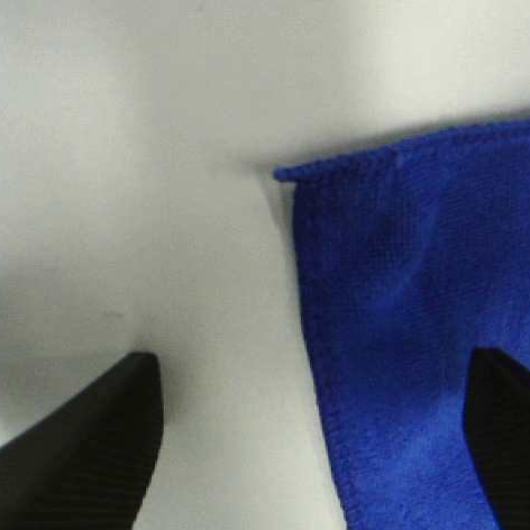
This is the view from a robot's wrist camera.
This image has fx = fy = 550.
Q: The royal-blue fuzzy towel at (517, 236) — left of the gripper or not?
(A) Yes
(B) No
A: (B) No
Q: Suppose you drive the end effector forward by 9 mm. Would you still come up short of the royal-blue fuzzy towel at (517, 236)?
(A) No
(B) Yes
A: (B) Yes
